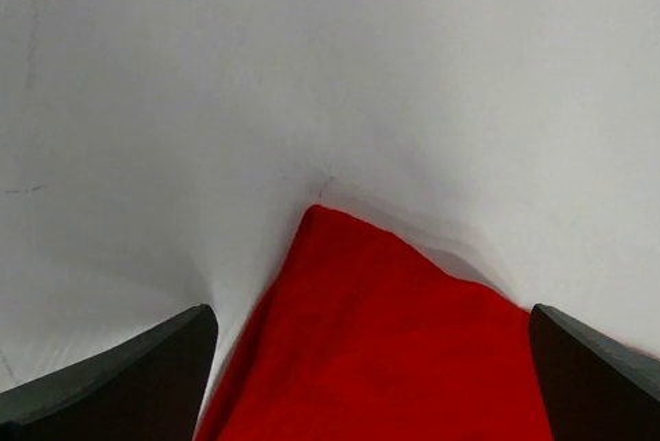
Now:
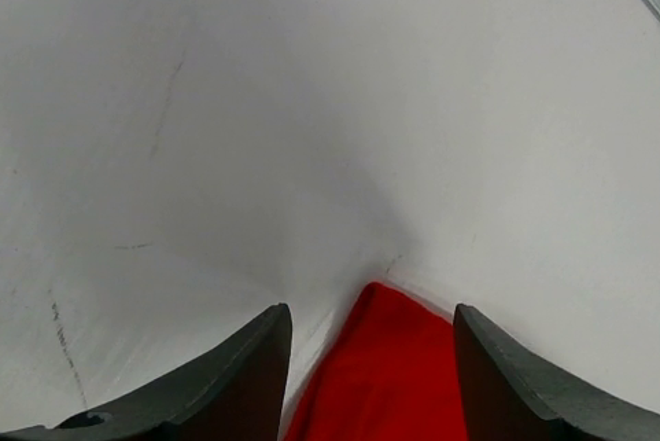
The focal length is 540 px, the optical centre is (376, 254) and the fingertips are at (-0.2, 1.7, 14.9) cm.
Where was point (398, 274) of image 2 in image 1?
[336, 196]
